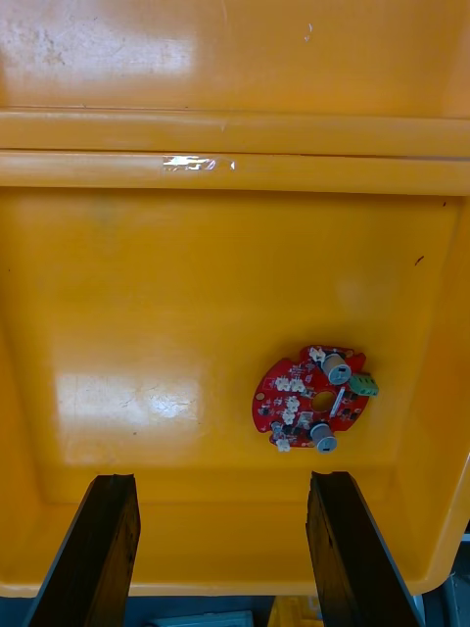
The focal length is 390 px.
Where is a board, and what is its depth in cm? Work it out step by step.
Pixel: (314, 398)
Edges: (274, 443), (350, 348)
Size in pixels = √((350 − 274)² + (443 − 348)²) = 122 px
Physical size ≈ 9.1 cm
Depth = focal length × physical size ÷ size in pixels = 390 × 9.1 ÷ 122 = 29.1 cm
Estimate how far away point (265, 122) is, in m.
0.162
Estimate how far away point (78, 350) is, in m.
0.270
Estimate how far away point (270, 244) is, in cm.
24.4
